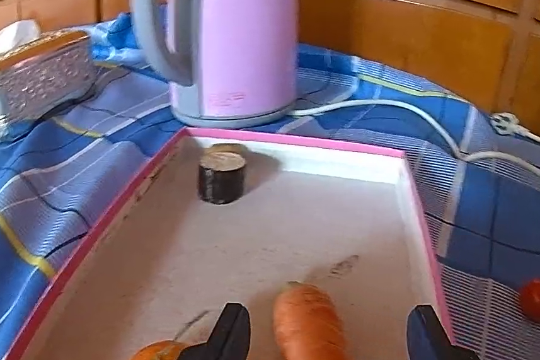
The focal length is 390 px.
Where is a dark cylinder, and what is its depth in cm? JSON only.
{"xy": [222, 174], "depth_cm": 26.1}
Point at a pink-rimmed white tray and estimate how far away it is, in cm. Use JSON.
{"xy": [293, 142], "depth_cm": 31.1}
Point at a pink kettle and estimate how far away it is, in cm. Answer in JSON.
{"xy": [229, 10], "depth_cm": 31.4}
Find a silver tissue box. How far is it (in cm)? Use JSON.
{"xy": [27, 79], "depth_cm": 33.7}
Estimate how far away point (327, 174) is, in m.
0.316
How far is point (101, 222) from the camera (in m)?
0.198
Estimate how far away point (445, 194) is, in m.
0.327
